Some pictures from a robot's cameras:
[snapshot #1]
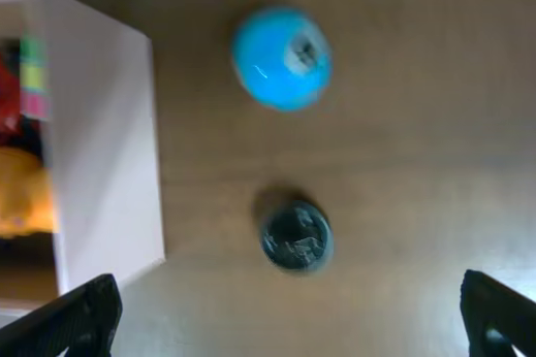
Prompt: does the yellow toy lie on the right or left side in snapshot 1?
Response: left

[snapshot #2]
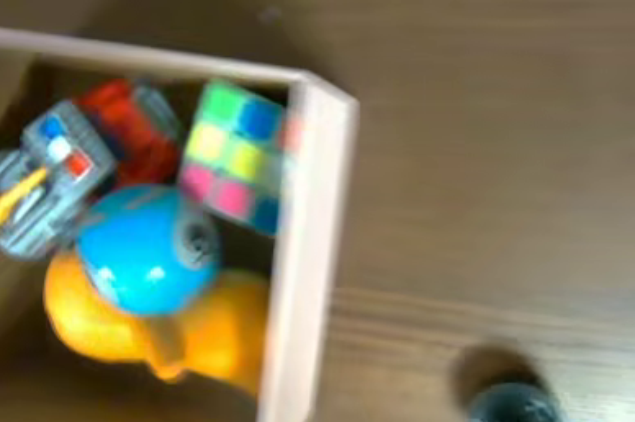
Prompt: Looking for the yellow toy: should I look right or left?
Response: left

